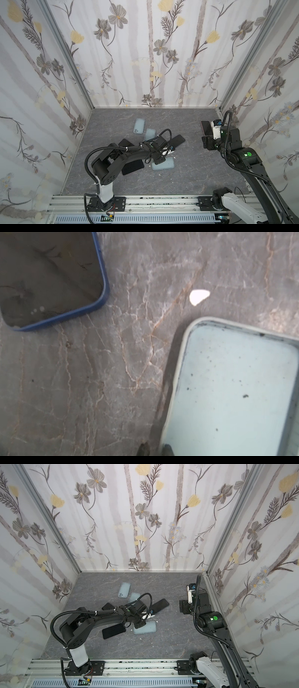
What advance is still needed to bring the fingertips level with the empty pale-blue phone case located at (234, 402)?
about 1.6 centimeters

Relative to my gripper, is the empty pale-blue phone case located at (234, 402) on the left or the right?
right

